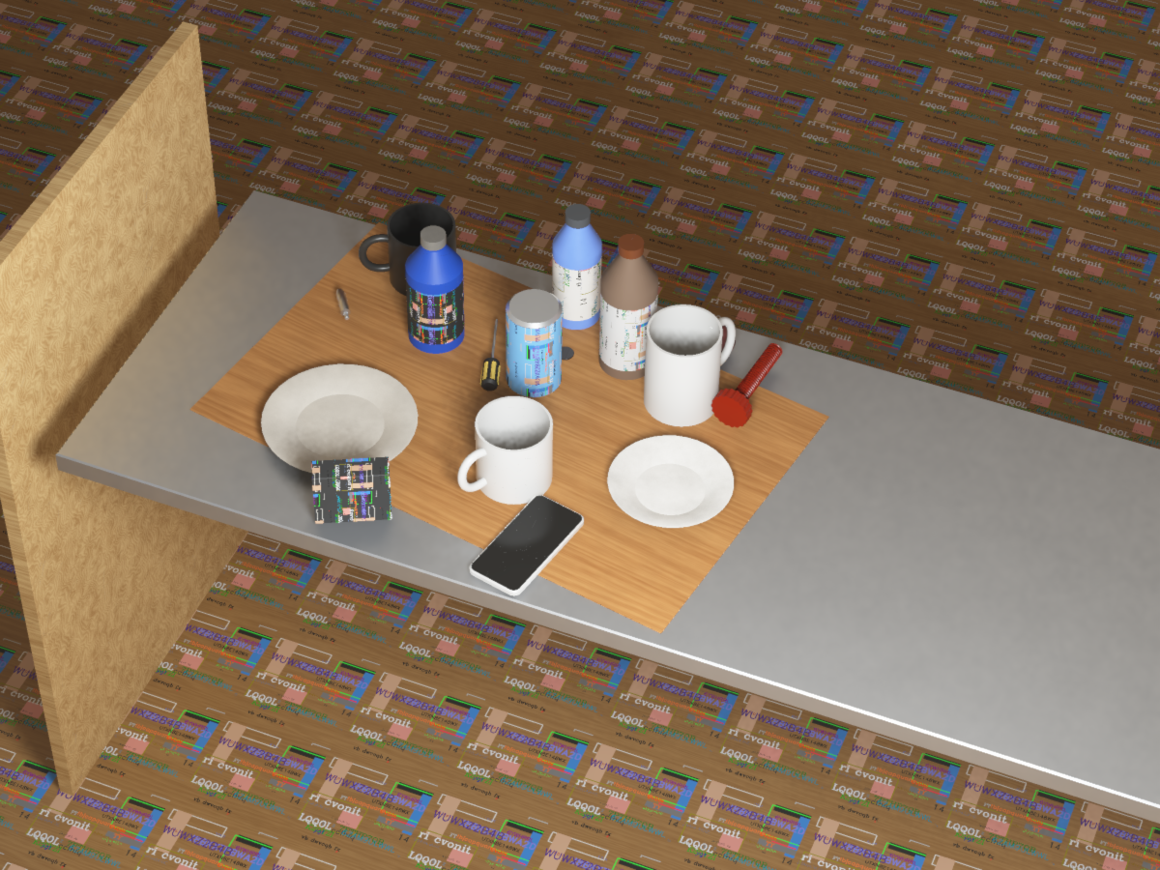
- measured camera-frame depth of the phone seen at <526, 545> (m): 3.08
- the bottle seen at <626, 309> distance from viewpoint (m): 3.20
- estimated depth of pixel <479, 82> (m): 4.75
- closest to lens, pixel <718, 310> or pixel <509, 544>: pixel <509, 544>
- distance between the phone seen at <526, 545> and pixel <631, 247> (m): 0.37
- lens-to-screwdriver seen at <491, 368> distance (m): 3.26
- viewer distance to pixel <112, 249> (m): 3.32
